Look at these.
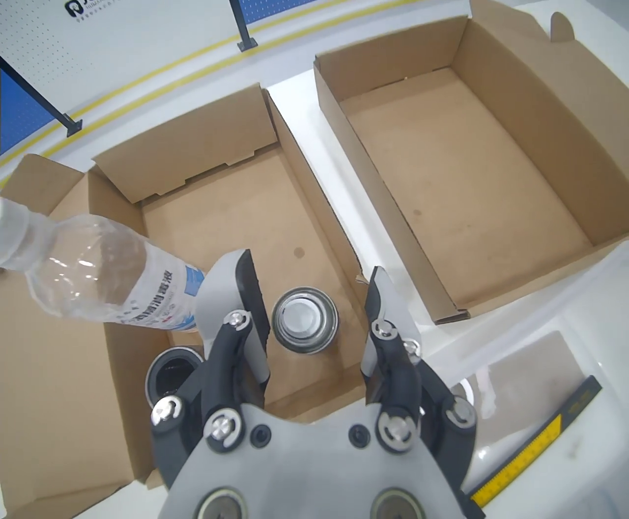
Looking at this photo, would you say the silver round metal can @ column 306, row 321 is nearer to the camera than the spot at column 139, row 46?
Yep
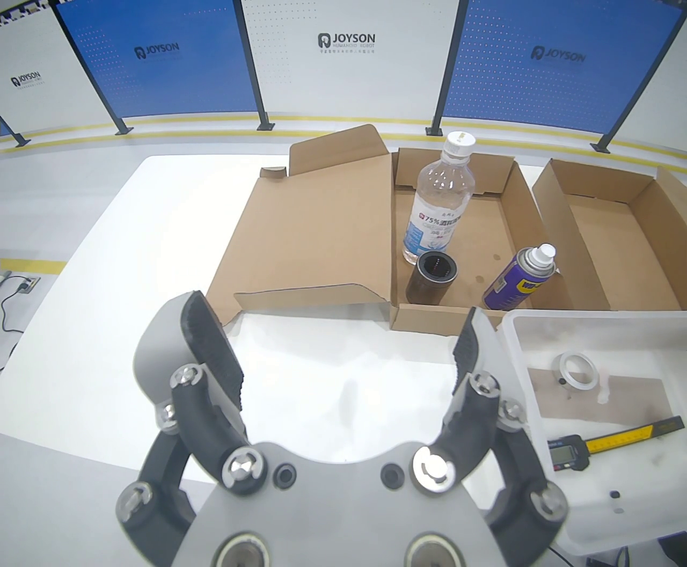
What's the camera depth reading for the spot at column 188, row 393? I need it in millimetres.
79 mm
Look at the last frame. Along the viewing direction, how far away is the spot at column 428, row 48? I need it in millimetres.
1698 mm
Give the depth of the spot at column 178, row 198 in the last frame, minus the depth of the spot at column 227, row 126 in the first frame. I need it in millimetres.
243 mm
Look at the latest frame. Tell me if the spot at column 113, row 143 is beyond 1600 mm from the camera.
Yep
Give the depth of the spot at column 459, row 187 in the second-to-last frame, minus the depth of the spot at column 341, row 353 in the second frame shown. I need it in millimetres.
-72 mm
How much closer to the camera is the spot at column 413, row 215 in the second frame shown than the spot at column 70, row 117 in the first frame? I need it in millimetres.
1300 mm
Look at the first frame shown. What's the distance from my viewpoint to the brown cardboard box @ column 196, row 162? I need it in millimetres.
284 mm
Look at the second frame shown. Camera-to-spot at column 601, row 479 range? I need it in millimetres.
249 mm
